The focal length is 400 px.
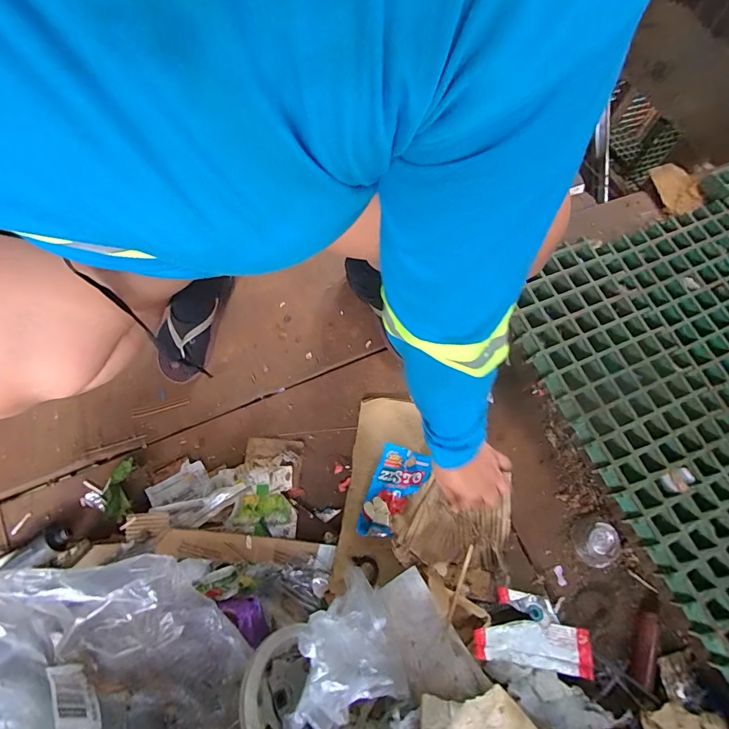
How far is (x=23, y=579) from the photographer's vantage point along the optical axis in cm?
43.5

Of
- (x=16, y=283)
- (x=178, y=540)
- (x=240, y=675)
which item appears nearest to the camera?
(x=16, y=283)

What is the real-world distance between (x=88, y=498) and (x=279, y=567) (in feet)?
1.027

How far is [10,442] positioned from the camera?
65.3 cm

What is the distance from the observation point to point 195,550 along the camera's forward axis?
55.6 centimetres

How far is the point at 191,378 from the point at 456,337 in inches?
20.96

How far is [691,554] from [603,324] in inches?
13.92

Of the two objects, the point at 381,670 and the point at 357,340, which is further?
the point at 357,340

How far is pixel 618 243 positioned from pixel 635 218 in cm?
10.3

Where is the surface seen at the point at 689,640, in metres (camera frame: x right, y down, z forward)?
(0.455, 0.387, 0.566)

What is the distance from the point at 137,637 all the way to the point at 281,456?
275 millimetres

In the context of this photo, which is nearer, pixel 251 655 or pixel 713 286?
pixel 251 655

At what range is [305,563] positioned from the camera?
590 mm

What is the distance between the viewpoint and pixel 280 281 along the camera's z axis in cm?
75.6

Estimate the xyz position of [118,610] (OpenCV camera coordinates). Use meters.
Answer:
(-0.277, 0.276, 0.454)

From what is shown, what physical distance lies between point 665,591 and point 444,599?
331 millimetres

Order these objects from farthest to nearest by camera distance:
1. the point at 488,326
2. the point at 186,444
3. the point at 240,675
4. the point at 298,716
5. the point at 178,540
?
the point at 186,444
the point at 178,540
the point at 240,675
the point at 298,716
the point at 488,326

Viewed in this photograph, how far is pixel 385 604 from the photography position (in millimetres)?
544

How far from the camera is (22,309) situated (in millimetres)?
357

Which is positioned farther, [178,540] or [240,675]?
[178,540]

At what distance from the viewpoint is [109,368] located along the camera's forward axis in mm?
459

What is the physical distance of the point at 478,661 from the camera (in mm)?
529

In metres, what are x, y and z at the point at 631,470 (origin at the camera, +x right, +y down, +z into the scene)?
(0.393, 0.156, 0.595)
